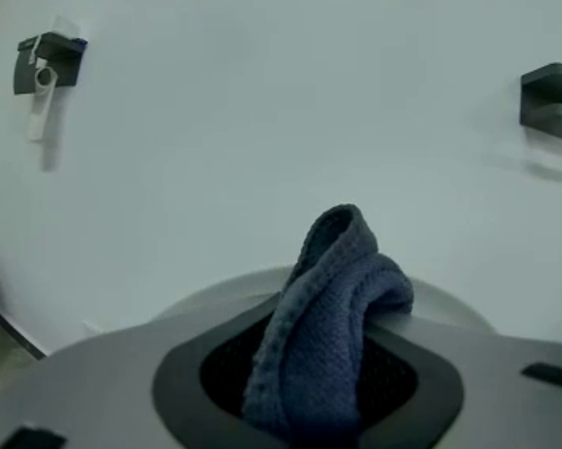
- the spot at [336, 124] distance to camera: 35.3 cm
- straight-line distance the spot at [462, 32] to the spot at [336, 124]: 30.1 cm
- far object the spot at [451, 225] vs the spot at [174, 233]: the spot at [174, 233]
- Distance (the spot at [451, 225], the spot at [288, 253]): 28.9 cm
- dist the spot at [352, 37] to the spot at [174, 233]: 47.7 cm
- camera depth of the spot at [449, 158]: 33.4 cm
